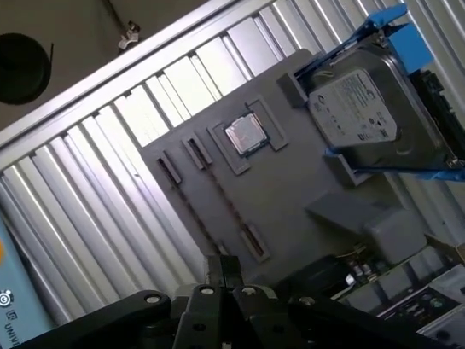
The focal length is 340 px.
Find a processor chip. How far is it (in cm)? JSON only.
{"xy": [243, 135], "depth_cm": 33.9}
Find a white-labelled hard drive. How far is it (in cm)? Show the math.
Position in the image: (354, 109)
Edge pixels: (349, 49), (409, 168)
Size in pixels = √((409 − 349)² + (168 − 49)²) = 133 px
Actual size ≈ 9.9 cm
Depth = focal length × actual size / size in pixels = 340 × 9.9 / 133 = 25.3 cm
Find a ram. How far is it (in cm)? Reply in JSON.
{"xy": [228, 200], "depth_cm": 35.0}
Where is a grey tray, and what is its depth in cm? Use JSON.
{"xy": [277, 203], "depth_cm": 35.2}
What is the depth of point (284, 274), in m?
0.354
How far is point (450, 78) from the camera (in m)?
0.359
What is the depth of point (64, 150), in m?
0.356
